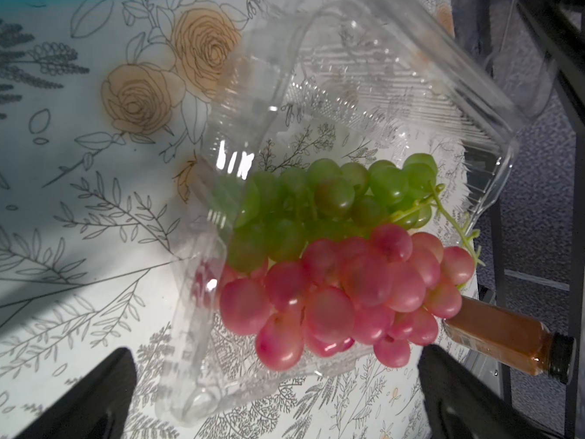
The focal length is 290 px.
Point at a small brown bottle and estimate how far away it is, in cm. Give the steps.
Position in the image: (507, 339)
Opposite edges: (501, 362), (521, 315)
Apparent size = sqrt((521 - 501)^2 + (362 - 315)^2) = 51 px
Actual size: about 5.1 cm
Depth = focal length * actual size / apparent size = 290 * 5.1 / 51 = 29.0 cm
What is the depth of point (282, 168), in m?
0.171
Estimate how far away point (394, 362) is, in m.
0.136
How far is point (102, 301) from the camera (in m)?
0.117
